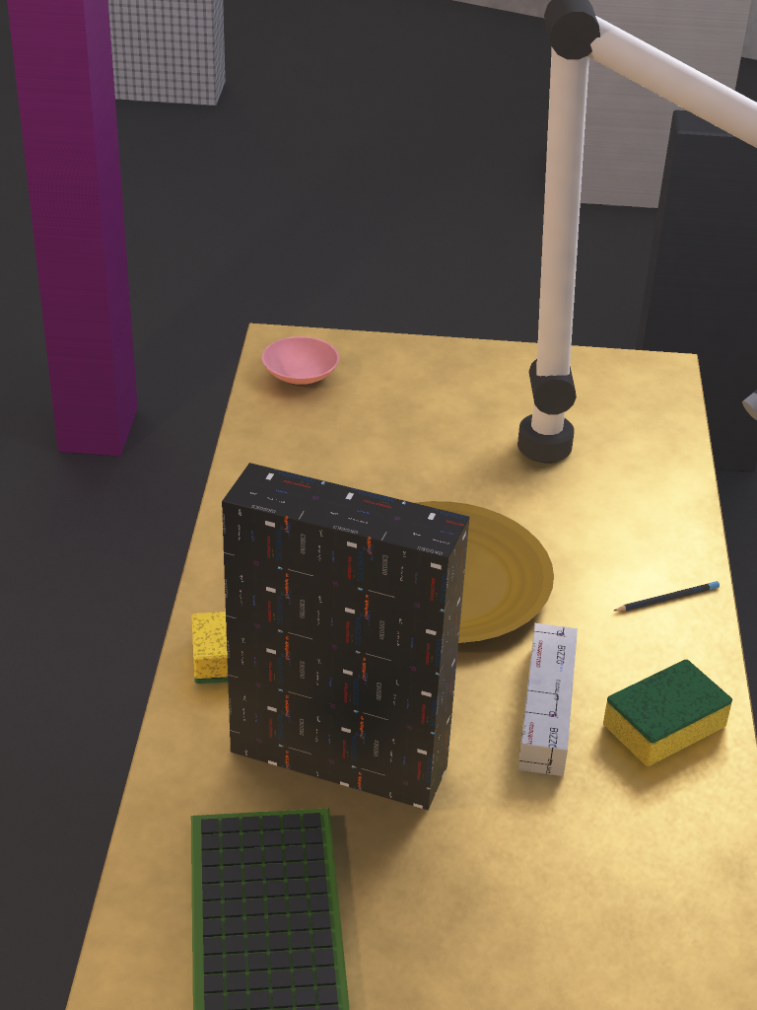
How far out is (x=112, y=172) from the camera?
291.3 centimetres

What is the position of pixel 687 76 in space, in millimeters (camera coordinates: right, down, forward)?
(317, -440, 1619)

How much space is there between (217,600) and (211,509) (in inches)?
6.35

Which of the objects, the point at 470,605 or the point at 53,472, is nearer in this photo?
the point at 470,605

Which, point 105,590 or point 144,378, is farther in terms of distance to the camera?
point 144,378

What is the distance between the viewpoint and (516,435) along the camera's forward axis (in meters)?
2.00

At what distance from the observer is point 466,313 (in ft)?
12.02

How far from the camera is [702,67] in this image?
386.3cm

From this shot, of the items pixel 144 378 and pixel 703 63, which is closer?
pixel 144 378

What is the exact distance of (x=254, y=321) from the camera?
11.827 ft

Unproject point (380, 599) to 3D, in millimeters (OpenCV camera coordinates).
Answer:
(2, 82, 1367)

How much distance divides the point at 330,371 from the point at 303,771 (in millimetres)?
677

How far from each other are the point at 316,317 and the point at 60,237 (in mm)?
871

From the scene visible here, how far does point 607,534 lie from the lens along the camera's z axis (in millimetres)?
1849

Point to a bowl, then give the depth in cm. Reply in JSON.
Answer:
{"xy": [300, 359], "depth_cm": 211.3}

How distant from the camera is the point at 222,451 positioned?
1952mm

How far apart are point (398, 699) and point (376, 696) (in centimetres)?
2.2

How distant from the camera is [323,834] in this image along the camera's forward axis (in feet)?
4.80
